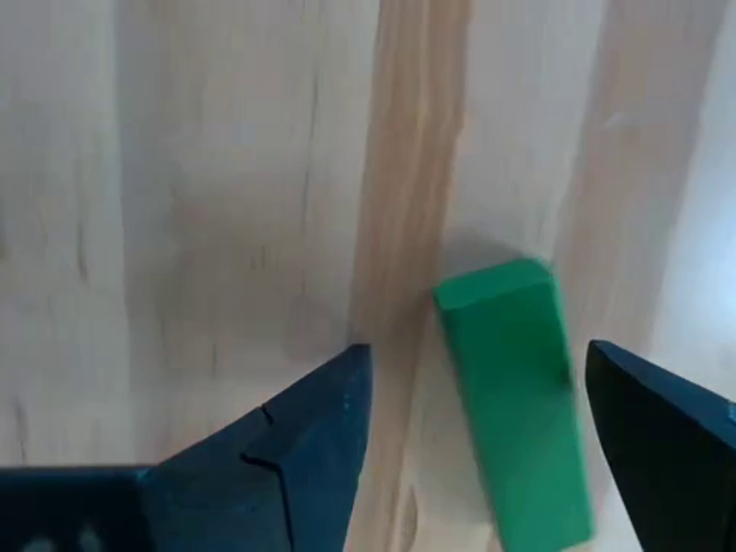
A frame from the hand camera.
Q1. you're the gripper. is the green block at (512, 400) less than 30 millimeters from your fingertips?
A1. yes

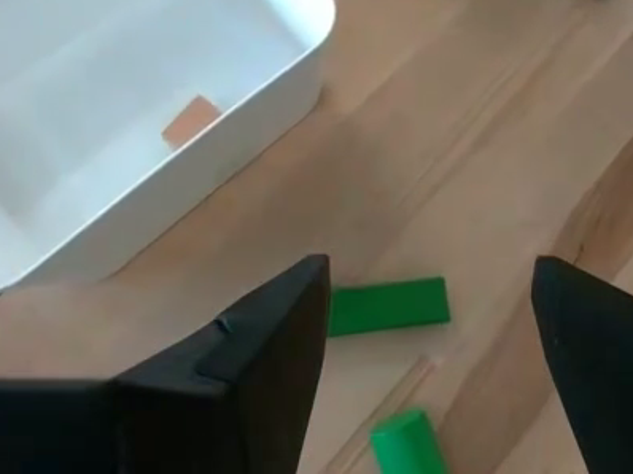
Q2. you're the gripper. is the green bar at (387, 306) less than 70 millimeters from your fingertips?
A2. no

